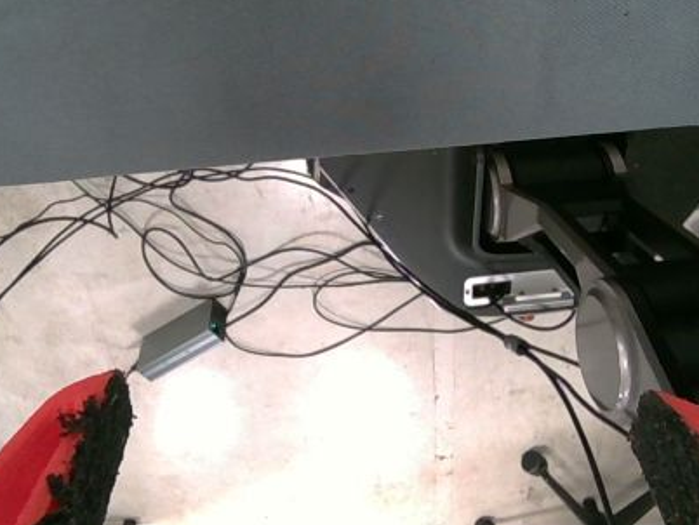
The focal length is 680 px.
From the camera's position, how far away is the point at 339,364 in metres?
1.582

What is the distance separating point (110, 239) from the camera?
132.6 centimetres

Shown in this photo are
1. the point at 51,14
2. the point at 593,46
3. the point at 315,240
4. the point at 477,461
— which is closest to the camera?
the point at 51,14

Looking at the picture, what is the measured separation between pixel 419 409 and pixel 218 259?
665mm

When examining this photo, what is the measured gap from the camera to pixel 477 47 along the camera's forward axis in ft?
0.719

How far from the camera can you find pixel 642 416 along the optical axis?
9.6 centimetres

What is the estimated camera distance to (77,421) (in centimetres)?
7.8

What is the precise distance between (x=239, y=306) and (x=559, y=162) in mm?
802

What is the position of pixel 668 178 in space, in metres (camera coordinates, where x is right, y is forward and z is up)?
(0.433, 0.931, 0.115)

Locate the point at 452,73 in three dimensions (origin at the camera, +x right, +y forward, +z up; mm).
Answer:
(34, 224, 63)

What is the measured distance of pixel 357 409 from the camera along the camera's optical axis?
1691mm

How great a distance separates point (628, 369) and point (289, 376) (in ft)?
3.752

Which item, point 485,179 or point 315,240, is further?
point 315,240

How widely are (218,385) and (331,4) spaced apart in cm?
148.0

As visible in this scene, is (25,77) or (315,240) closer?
(25,77)

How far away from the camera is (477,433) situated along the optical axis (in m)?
1.785

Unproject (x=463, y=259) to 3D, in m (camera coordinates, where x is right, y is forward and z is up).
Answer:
(0.167, 1.006, 0.004)

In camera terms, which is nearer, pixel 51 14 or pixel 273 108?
pixel 51 14

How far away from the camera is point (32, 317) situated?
1.447m

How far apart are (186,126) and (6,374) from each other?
1552mm

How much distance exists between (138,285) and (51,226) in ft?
0.714

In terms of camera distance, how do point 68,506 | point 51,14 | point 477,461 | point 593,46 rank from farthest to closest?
point 477,461 → point 593,46 → point 51,14 → point 68,506

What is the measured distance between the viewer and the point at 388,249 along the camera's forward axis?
988mm
